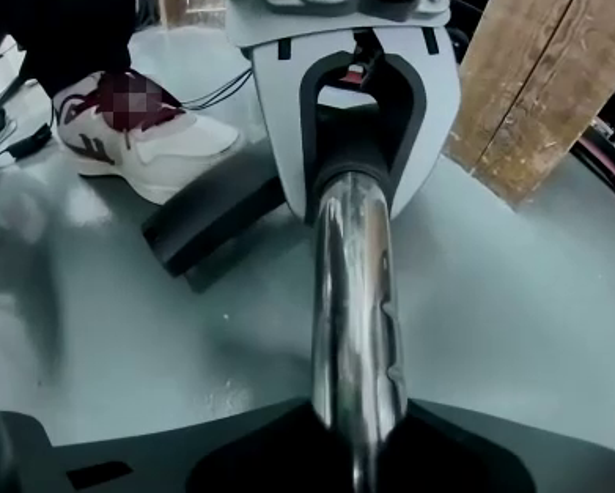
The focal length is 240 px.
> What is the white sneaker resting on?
The white sneaker is resting on the smooth, greenish-grey floor.
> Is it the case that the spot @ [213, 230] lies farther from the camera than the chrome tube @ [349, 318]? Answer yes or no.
yes
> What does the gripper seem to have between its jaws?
The gripper appears to be holding a shiny metal tube between its black jaws.
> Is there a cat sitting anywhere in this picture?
No, there is no cat in view.
